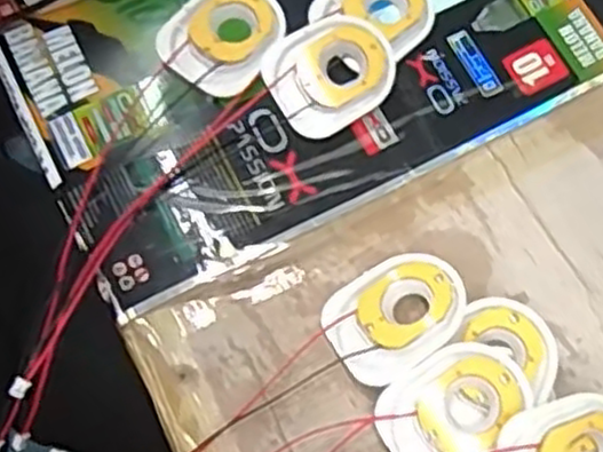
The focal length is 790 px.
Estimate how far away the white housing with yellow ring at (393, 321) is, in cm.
32.7
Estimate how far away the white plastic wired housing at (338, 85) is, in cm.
36.7
